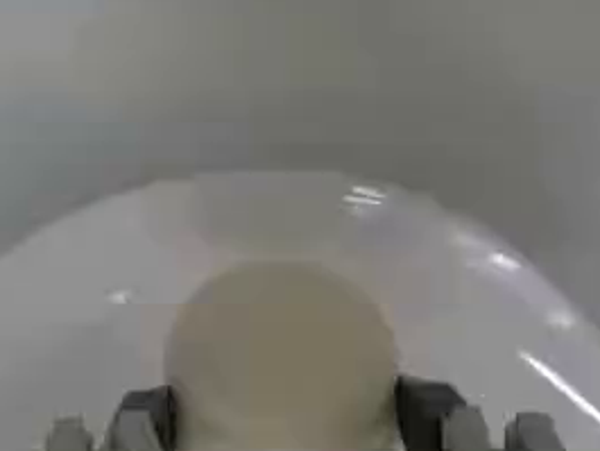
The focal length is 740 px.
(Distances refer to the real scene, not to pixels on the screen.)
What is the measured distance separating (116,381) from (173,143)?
3.41 inches

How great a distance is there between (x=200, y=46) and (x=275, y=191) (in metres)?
0.064

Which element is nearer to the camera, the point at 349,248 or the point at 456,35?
the point at 349,248

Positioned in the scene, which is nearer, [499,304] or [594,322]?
[499,304]

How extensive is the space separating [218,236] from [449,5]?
0.129 metres

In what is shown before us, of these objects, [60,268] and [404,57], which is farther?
[404,57]

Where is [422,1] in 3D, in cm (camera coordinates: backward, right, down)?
(-28.5, 4.6, -8.6)

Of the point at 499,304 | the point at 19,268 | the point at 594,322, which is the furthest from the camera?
the point at 594,322

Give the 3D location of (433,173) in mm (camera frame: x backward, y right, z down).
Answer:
(-285, 50, -20)

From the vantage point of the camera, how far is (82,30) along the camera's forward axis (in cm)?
26.1

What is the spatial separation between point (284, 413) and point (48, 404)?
0.105 metres

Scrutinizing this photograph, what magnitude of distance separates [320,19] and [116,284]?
0.404 feet

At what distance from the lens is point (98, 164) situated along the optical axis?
26.1 cm

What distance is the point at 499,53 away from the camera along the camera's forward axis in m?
0.291

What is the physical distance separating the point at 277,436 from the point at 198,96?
0.443 feet

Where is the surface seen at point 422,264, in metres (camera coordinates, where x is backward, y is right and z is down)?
(-0.261, 0.042, 0.013)

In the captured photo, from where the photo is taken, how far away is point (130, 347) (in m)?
0.251

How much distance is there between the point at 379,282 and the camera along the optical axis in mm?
261

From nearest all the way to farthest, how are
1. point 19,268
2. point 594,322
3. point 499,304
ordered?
point 19,268, point 499,304, point 594,322

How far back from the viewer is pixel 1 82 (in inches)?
10.06

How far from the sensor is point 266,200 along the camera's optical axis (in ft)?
0.815

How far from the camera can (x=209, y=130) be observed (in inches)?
10.59

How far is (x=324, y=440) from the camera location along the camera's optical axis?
0.598 ft
